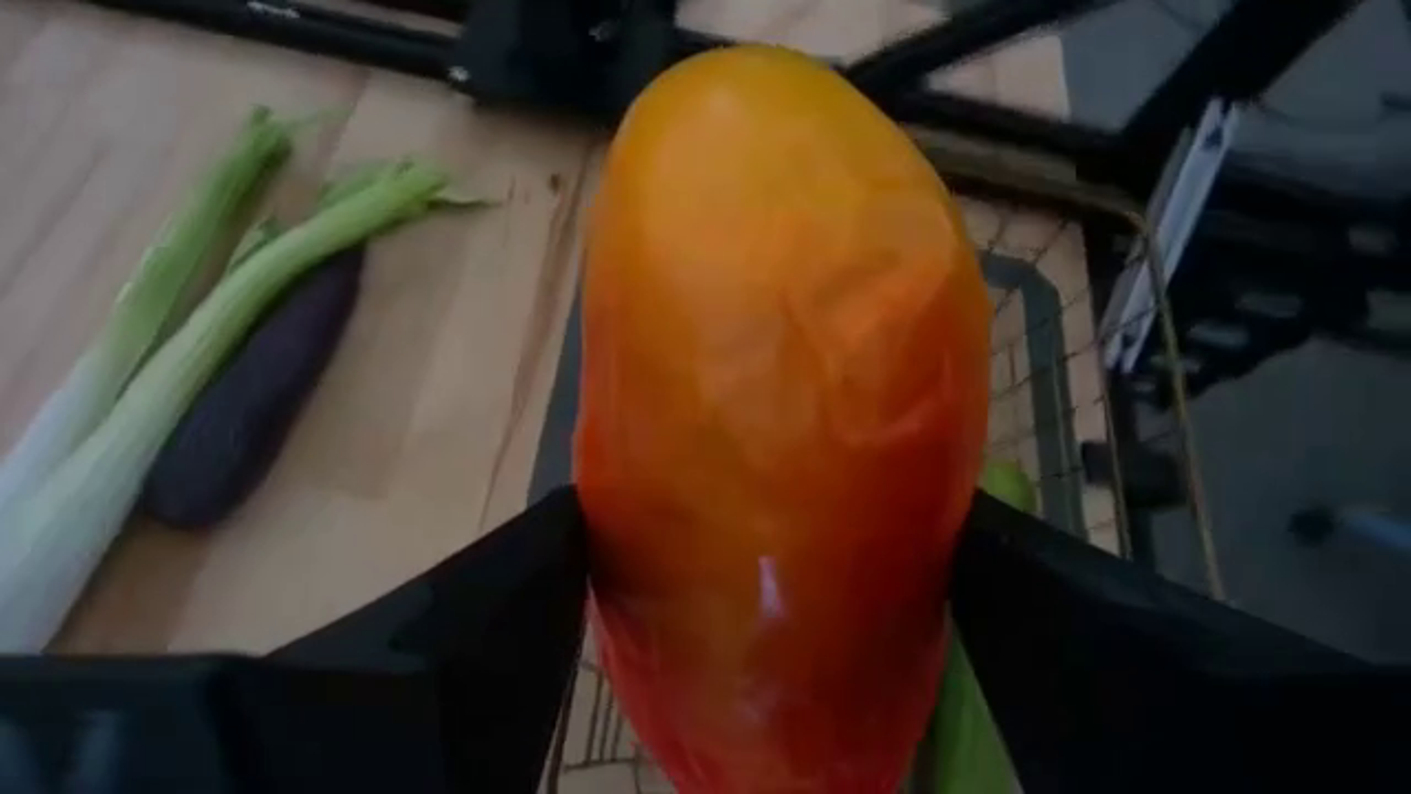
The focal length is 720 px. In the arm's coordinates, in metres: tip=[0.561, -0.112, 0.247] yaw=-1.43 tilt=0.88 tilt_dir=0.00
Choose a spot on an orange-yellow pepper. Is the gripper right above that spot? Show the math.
Orange-yellow pepper: at (783, 376)
Where the gripper would land: (776, 528)
Error right in the image ≈ -0.007 m
Error up in the image ≈ 0.004 m
Image right, in the arm's axes = (cos(yaw), sin(yaw)) = (cos(-1.43), sin(-1.43)) = (0.140, -0.990)
Image up, in the arm's axes = (-sin(yaw), cos(yaw)) = (0.990, 0.140)
Move = error right * image right + error up * image up = -0.007 * (0.140, -0.990) + 0.004 * (0.990, 0.140) = (0.003, 0.007) m
New position = tip + move = (0.561, -0.112) + (0.003, 0.007) = (0.564, -0.105) m
Length of the move = sqrt(0.003^2 + 0.007^2) = 0.008 m
Lined up (within 0.02 m)? 0.008 < 0.02, so yes
